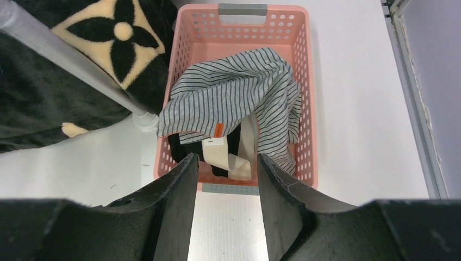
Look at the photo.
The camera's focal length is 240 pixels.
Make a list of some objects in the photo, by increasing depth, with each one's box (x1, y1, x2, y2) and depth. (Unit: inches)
- white metal pole: [0, 0, 148, 116]; 7.1 in
- striped cloth: [158, 48, 301, 175]; 11.6 in
- black floral blanket: [0, 0, 177, 153]; 12.6 in
- black cloth: [167, 124, 241, 177]; 13.3 in
- pink plastic basket: [154, 4, 318, 190]; 17.2 in

